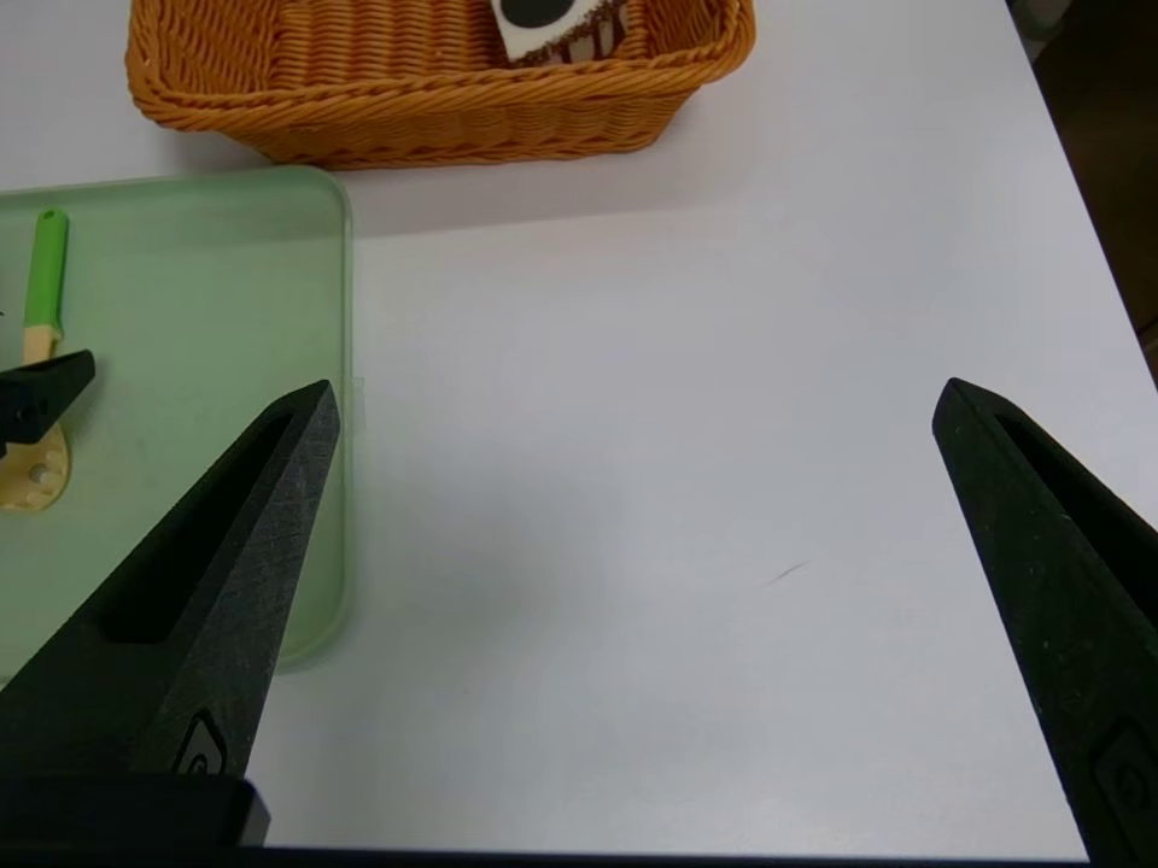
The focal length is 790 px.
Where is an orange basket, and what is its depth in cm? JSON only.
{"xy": [391, 86], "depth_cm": 35.5}
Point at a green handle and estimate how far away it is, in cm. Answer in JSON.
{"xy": [47, 263], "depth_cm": 41.2}
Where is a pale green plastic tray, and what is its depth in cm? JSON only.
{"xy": [208, 257], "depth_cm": 42.5}
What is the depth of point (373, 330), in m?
0.410
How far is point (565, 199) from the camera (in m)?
0.438
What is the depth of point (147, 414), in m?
0.393
